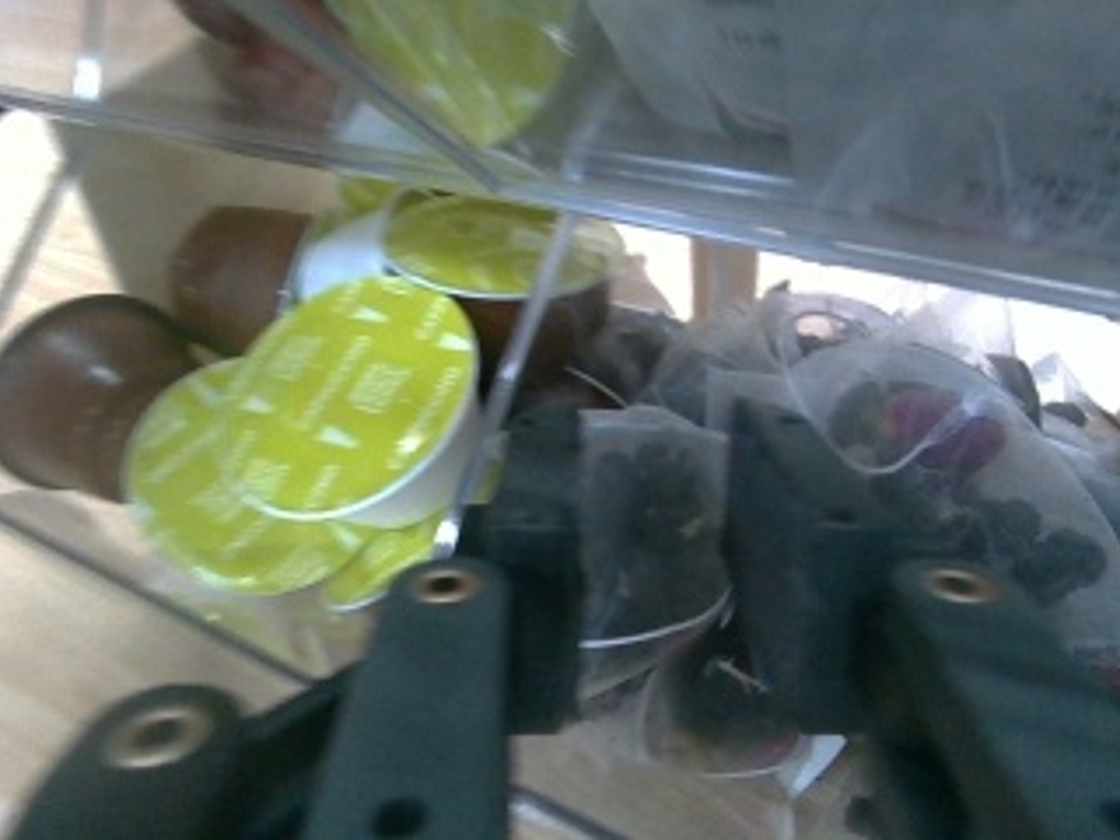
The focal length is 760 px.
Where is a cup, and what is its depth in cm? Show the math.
Pixel: (89, 362)
Opposite edges: (26, 482), (130, 299)
Size in the image = √((130 - 26)² + (482 - 299)²) = 210 px
True size ≈ 4.8 cm
Distance = focal length · true size / size in the image = 760 · 4.8 / 210 = 17.4 cm
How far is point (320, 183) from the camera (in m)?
0.21
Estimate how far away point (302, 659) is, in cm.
21.3
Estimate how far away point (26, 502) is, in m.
0.26
